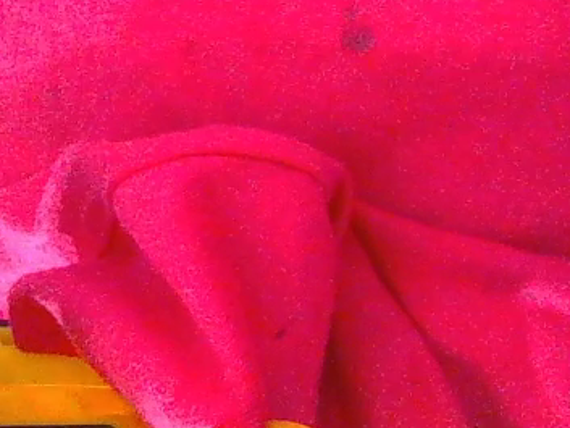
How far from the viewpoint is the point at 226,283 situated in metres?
0.101

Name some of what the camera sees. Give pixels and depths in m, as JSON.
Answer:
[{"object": "t-shirt", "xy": [414, 57], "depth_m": 0.132}]

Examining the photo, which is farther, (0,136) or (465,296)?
(0,136)

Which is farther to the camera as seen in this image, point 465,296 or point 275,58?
point 275,58

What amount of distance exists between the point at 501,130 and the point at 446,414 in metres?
0.058

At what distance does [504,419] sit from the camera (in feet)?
0.420

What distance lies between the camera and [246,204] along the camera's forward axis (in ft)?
0.371

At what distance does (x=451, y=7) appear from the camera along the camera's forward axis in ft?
0.415

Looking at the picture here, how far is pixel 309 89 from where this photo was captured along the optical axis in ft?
0.485

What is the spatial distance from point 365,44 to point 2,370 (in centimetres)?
10.8

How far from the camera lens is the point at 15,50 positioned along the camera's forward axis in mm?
212

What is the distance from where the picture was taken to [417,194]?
5.37 inches

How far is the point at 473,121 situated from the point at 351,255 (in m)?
0.037

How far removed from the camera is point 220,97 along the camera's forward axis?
0.164m

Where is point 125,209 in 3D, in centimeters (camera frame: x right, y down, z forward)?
(-2.9, -0.1, 11.3)

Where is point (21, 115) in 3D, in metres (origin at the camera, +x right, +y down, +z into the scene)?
(-0.091, -0.034, 0.213)

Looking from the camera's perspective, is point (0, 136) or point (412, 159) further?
point (0, 136)

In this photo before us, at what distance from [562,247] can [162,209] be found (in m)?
0.076
